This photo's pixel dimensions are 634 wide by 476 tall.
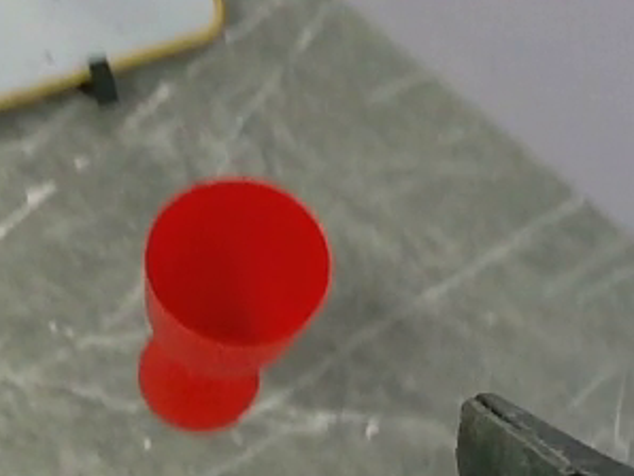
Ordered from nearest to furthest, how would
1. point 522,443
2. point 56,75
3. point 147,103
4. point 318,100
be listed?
point 522,443 → point 56,75 → point 147,103 → point 318,100

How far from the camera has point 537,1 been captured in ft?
1.853

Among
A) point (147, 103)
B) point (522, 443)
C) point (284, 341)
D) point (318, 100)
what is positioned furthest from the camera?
point (318, 100)

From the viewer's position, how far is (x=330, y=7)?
666 mm

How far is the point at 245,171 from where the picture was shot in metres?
0.583

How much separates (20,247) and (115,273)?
6.2 centimetres

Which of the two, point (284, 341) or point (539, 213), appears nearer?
point (284, 341)

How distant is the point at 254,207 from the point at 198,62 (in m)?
0.249

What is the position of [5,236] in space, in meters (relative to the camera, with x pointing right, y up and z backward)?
(-0.198, 0.001, -0.517)

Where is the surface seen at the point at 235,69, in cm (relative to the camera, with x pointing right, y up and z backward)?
(-6.1, 12.2, -61.8)

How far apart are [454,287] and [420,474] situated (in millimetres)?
134

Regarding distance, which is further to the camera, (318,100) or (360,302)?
(318,100)

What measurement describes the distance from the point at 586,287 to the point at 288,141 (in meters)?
0.236

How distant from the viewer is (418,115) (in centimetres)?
64.1

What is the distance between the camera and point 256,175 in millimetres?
584

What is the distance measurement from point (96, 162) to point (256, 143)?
11.2 cm

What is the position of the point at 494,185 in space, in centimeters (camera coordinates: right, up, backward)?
(12.8, 3.7, -63.1)

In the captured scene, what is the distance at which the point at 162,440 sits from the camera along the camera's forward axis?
1.597ft

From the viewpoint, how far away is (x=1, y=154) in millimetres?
541

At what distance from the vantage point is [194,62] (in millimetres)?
611

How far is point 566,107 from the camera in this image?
0.607m

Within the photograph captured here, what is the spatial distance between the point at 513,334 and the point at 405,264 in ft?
0.288
